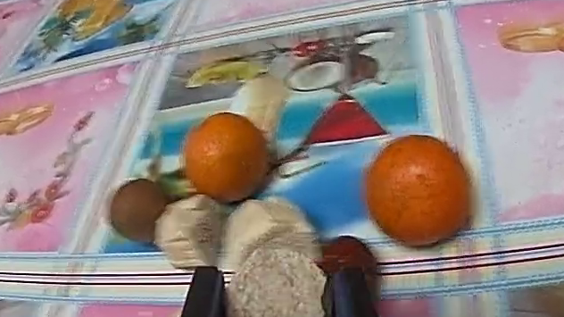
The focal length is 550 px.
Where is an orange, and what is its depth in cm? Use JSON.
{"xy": [417, 180], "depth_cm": 15.2}
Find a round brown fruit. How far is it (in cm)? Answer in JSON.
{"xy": [135, 208], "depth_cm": 18.9}
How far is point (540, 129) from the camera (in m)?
0.186
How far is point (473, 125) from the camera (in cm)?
19.7
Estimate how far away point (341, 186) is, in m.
0.195
